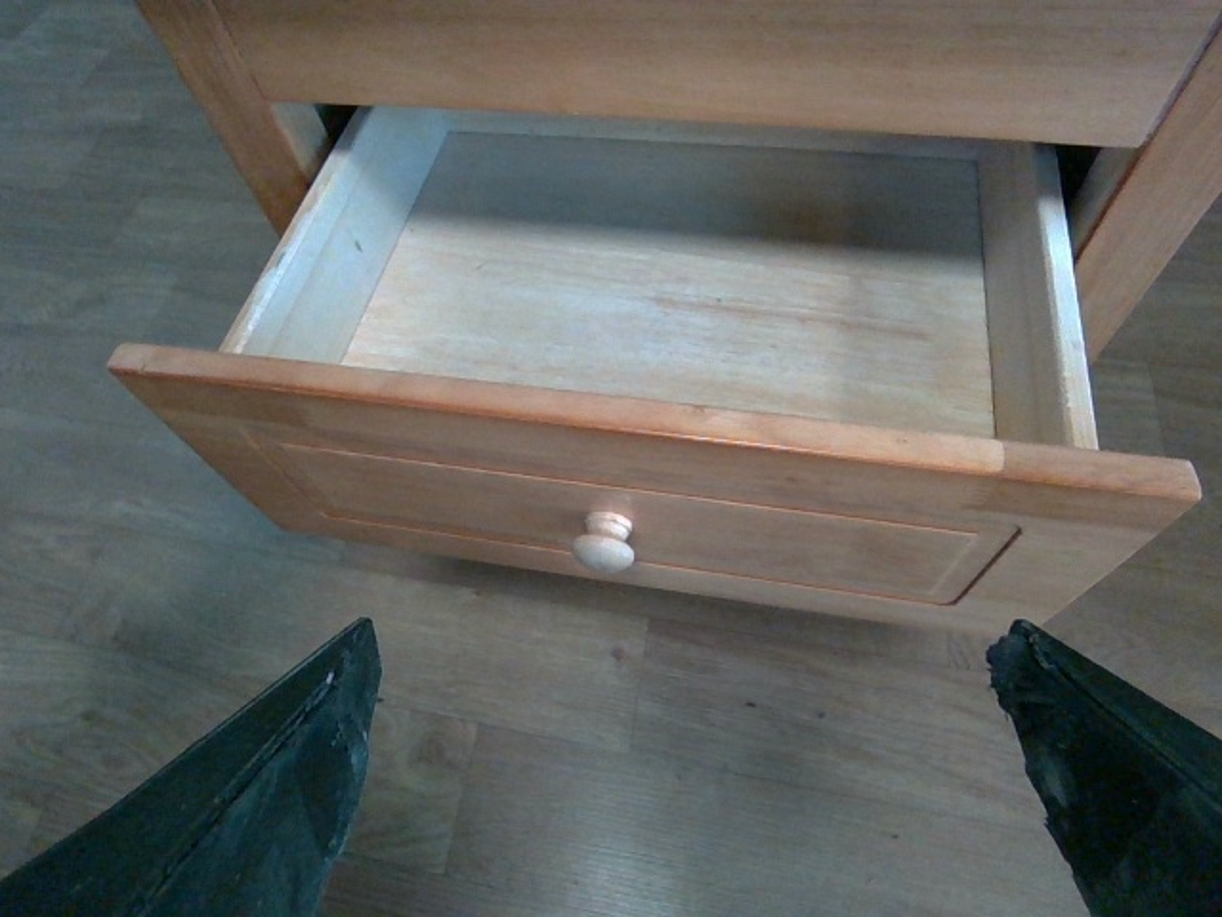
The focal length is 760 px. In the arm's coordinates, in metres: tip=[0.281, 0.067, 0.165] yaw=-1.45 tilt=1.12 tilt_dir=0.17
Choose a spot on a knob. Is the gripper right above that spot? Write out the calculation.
Knob: pixel (604, 549)
Going straight down, the gripper lands at: (693, 911)
Offset right in the image: about -0.029 m
Offset up in the image: about 0.103 m
Image right, in the arm's axes = (cos(yaw), sin(yaw)) = (cos(-1.45), sin(-1.45)) = (0.121, -0.993)
Image up, in the arm's axes = (-sin(yaw), cos(yaw)) = (0.993, 0.121)
Move = offset right * image right + offset up * image up = -0.029 * (0.121, -0.993) + 0.103 * (0.993, 0.121) = (0.099, 0.041) m
New position = tip + move = (0.281, 0.067) + (0.099, 0.041) = (0.380, 0.108) m
Distance to move = sqrt(0.099^2 + 0.041^2) = 0.107 m
Lined up (within 0.02 m)? 0.107 >= 0.02, so no
